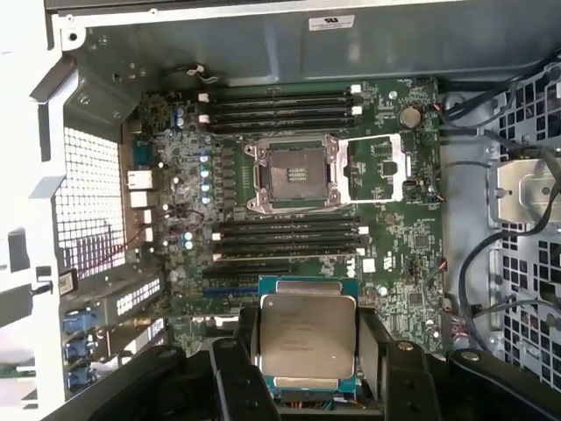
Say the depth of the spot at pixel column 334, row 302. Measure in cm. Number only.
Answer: 15.5
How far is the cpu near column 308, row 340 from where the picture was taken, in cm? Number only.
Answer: 15.5
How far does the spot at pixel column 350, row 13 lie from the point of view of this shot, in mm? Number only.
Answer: 222
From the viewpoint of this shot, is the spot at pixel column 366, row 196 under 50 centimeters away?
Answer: yes
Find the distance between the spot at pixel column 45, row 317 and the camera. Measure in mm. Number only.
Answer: 209
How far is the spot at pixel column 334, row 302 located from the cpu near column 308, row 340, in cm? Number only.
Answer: 2.1
